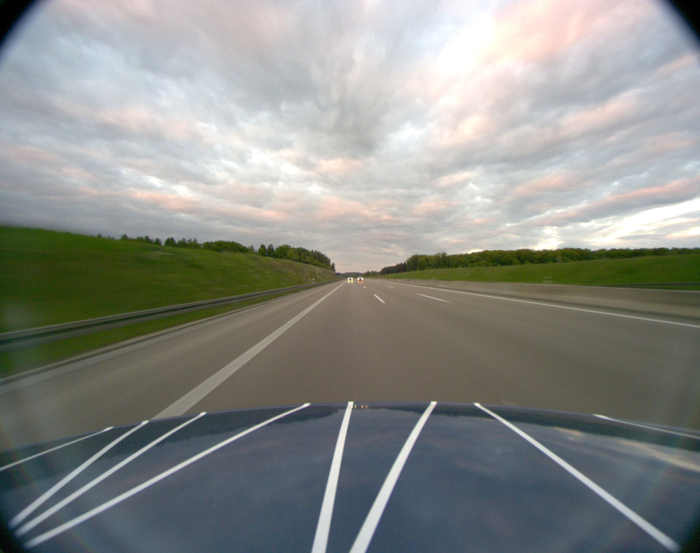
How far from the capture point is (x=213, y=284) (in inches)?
690

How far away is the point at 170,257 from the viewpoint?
1738cm

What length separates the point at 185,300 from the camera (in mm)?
13107

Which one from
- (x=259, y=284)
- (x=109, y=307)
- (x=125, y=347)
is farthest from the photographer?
(x=259, y=284)

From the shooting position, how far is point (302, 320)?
954cm

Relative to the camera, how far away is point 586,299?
35.1 feet

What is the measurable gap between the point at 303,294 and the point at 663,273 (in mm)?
38129

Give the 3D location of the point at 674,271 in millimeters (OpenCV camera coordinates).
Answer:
(33473, -761, 25472)

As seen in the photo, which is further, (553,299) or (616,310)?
(553,299)

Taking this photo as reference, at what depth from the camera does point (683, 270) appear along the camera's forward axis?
2491cm

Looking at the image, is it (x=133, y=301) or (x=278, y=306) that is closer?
(x=133, y=301)

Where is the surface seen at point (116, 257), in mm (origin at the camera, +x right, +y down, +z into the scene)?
(-12373, -1143, 12965)

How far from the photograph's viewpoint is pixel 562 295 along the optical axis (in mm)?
11978

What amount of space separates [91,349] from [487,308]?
45.5ft

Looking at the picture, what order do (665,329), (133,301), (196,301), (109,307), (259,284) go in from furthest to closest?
(259,284)
(196,301)
(133,301)
(109,307)
(665,329)

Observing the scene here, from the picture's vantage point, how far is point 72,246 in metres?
11.4

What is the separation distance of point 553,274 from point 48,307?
5397 cm

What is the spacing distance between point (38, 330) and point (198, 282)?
32.6 ft

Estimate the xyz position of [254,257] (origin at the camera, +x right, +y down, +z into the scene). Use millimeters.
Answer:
(-14478, -3301, 36782)

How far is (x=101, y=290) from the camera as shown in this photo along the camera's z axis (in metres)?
9.94

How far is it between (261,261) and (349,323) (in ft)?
106

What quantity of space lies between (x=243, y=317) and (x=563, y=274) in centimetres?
4709

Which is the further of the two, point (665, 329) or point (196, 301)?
point (196, 301)
